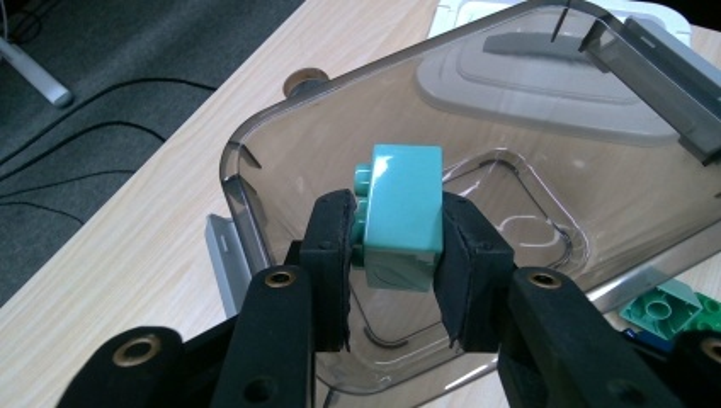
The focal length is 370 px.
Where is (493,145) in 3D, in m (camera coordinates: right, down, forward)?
(0.119, -0.053, 0.329)

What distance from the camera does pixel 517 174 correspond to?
1.035ft

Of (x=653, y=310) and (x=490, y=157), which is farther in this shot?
(x=490, y=157)

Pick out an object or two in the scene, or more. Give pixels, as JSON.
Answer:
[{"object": "clear plastic bin", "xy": [510, 170]}]

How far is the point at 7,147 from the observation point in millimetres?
1251

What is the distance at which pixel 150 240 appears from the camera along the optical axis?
327mm

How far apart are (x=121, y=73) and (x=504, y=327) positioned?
165.5 centimetres

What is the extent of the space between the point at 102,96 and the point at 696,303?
1.64 metres

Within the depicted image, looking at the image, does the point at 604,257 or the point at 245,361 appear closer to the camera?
the point at 245,361

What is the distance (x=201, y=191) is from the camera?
1.129ft

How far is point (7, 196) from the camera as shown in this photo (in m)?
1.16

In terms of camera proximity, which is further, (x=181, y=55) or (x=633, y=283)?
(x=181, y=55)

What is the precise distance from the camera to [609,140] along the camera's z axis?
12.54 inches

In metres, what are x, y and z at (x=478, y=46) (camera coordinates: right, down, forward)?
(0.074, -0.099, 0.230)

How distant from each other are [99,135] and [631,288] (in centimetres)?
149.5

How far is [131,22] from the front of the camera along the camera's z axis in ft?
4.88

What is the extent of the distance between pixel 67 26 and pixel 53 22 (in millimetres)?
78

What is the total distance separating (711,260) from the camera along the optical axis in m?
0.27
